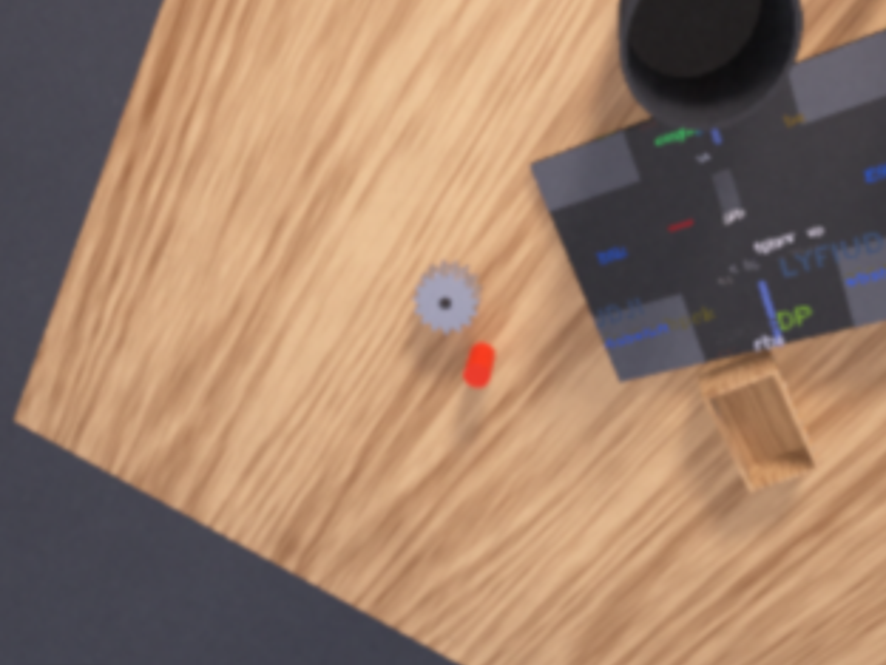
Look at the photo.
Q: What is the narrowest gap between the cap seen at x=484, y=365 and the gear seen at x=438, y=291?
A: 21 mm
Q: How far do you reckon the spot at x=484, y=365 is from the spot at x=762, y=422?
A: 191 mm
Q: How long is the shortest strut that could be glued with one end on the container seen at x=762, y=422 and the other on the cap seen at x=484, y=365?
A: 134 mm
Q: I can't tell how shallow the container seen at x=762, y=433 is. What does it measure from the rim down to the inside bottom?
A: 25 mm
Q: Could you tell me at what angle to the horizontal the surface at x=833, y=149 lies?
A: 8 degrees
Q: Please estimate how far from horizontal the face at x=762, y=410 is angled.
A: 0 degrees
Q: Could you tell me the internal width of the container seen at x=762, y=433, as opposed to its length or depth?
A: 41 mm
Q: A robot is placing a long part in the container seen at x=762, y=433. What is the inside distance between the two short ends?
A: 76 mm
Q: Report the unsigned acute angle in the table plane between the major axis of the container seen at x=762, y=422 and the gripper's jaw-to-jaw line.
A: 60 degrees
